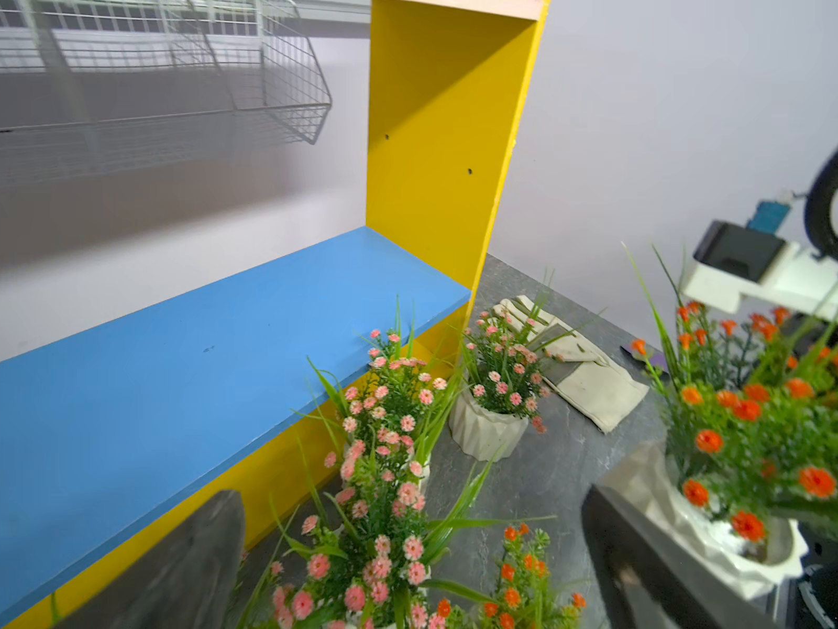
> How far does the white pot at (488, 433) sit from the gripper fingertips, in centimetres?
roughly 32.2 centimetres
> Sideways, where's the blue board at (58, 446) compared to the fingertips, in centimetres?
left 24.6 centimetres
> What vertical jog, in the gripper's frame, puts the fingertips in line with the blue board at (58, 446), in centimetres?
down 10.5 centimetres
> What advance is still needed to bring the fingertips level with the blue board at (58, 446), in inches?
roughly 4.7 inches
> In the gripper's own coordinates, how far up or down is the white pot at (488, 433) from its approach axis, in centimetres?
down 20.5 centimetres
